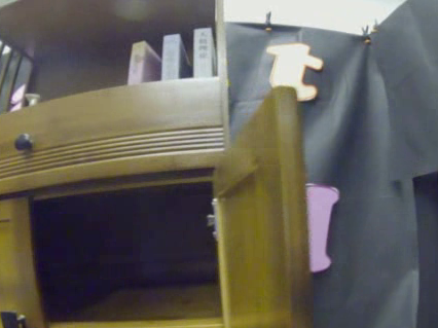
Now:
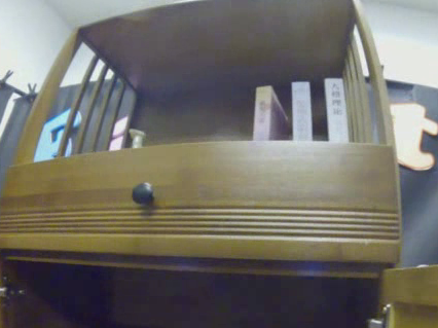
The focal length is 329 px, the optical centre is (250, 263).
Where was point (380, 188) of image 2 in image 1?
[214, 109]
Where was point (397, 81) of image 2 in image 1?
[285, 25]
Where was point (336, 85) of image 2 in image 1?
[204, 34]
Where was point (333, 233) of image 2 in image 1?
[169, 151]
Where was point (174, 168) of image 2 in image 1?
[49, 117]
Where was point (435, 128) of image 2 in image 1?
[319, 63]
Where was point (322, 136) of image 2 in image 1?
[187, 77]
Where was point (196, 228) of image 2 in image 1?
[69, 162]
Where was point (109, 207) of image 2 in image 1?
out of view
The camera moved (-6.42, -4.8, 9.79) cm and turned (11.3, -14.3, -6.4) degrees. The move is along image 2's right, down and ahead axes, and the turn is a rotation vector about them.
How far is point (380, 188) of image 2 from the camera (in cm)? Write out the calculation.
Same point in image 1: (214, 109)
Lens distortion: too large to triangulate
Depth ≈ 29.7 cm
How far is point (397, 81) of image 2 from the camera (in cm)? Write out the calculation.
Same point in image 1: (285, 25)
Lens distortion: too large to triangulate
Depth ≈ 99.2 cm
